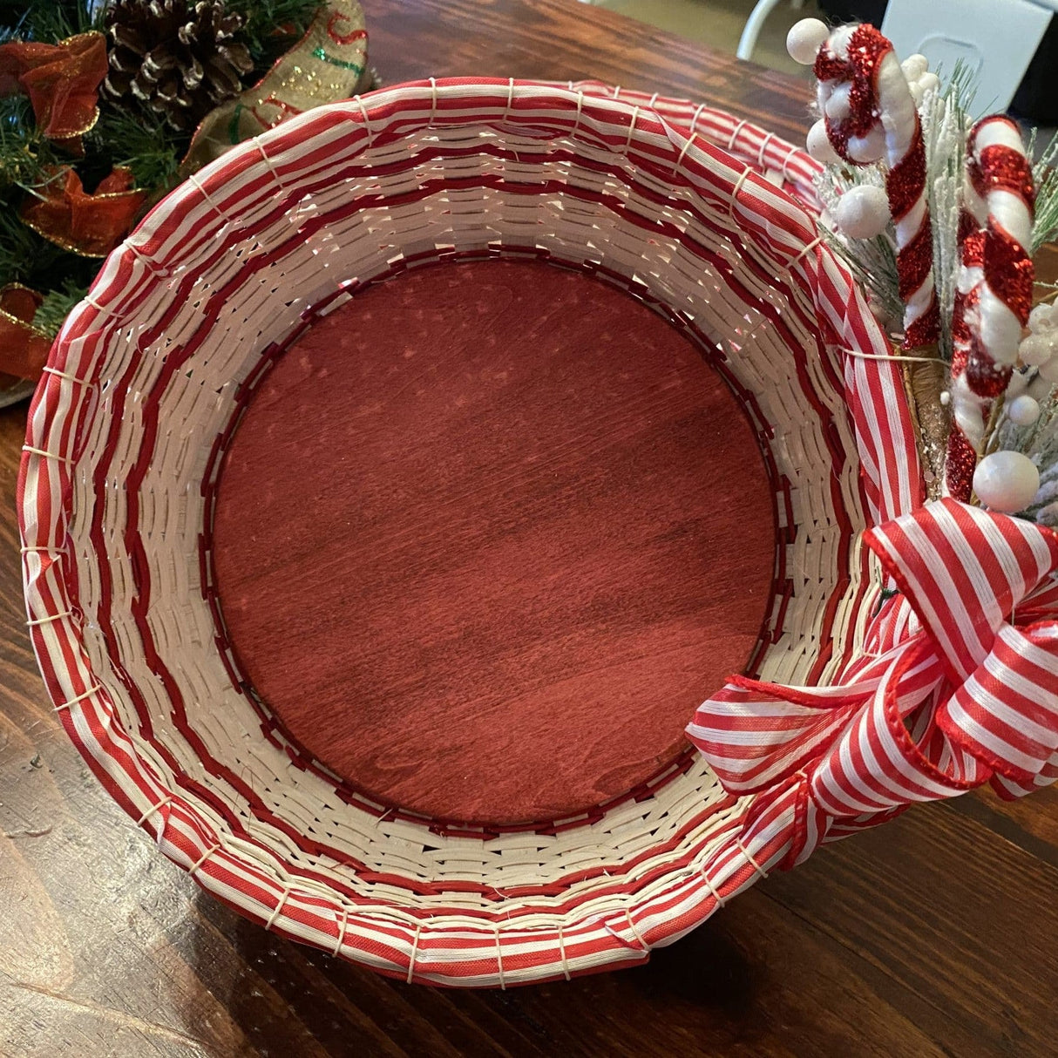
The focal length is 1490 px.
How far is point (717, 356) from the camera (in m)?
0.684
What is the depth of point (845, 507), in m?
0.622
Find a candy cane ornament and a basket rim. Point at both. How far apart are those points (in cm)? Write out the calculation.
Candy cane ornament: at (989, 287), depth ≈ 43.6 cm
Basket rim: at (132, 256), depth ≈ 53.4 cm
Gap in the image plane ≈ 27.8 cm
Depth gap = 53.4 - 43.6 = 9.8 cm
Distance = √(gap in the image plane² + depth gap²) = √(27.8² + 9.8²) = 29.5 cm
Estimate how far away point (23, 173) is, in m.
0.671
